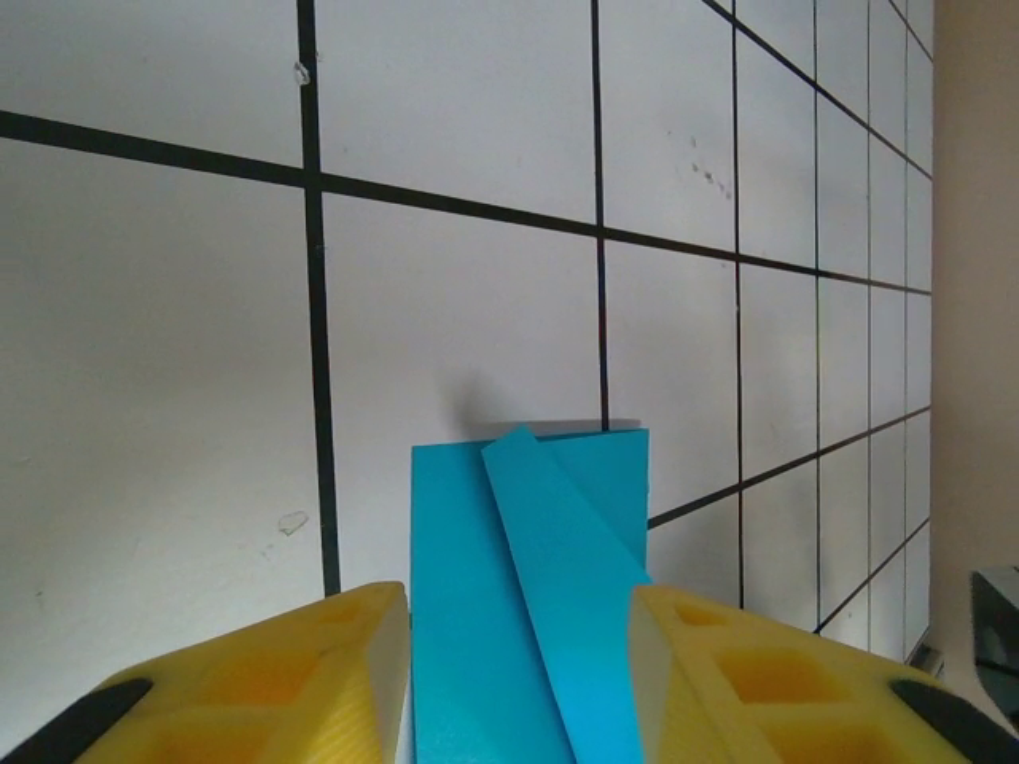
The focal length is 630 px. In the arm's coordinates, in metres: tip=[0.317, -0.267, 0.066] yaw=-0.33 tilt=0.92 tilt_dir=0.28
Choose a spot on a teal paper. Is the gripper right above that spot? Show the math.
Teal paper: at (578, 576)
Spot straight below the gripper: (317, 550)
Offset right in the picture ≈ 0.068 m
Offset up in the picture ≈ -0.016 m
Picture right, in the arm's axes = (cos(yaw), sin(yaw)) = (cos(-0.33), sin(-0.33)) = (0.946, -0.324)
Picture up, in the arm's axes = (-sin(yaw), cos(yaw)) = (0.324, 0.946)
Move = offset right · picture right + offset up · picture up = 0.068 · (0.946, -0.324) + (-0.016) · (0.324, 0.946) = (0.059, -0.037) m
New position = tip + move = (0.317, -0.267) + (0.059, -0.037) = (0.376, -0.304) m
Distance to move = √(0.059² + (-0.037)²) = 0.070 m
Lined up (within 0.02 m)? 0.070 ≥ 0.02, so no
